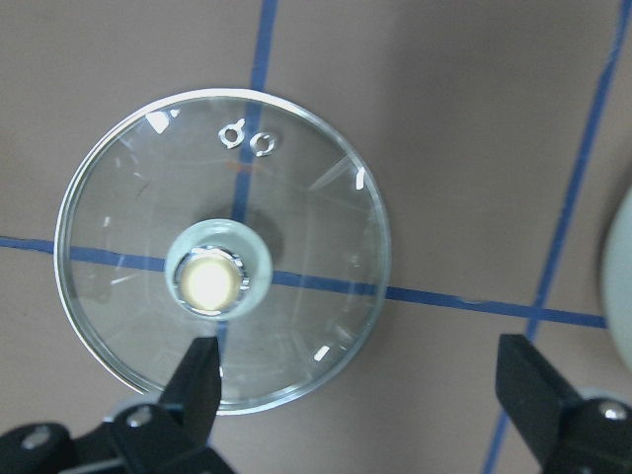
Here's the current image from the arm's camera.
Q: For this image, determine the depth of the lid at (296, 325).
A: 13.4 in.
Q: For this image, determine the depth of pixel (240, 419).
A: 14.0 in.
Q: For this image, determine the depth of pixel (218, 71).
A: 11.9 in.
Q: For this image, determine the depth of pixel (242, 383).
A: 13.7 in.
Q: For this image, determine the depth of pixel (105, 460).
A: 3.7 in.
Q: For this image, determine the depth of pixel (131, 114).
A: 12.0 in.
